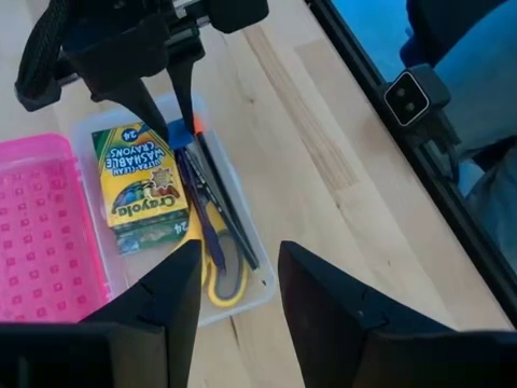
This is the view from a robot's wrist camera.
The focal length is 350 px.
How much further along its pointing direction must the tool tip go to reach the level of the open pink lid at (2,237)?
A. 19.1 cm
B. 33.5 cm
A

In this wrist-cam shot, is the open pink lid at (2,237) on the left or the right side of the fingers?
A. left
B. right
A

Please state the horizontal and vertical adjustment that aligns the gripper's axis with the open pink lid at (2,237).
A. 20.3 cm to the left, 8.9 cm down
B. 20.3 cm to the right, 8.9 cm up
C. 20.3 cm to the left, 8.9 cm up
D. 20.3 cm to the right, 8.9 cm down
A

